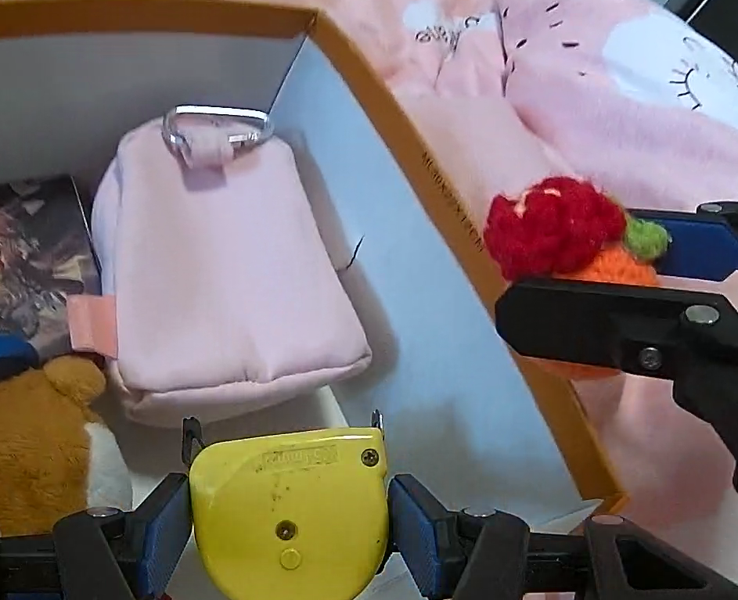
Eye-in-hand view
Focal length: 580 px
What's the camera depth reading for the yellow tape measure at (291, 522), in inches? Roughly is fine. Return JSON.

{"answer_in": 5}

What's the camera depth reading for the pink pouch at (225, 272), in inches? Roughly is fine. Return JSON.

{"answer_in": 8}

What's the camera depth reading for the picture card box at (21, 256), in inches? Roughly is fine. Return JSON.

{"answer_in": 8}

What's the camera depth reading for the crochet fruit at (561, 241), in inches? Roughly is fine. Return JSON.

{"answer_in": 5}

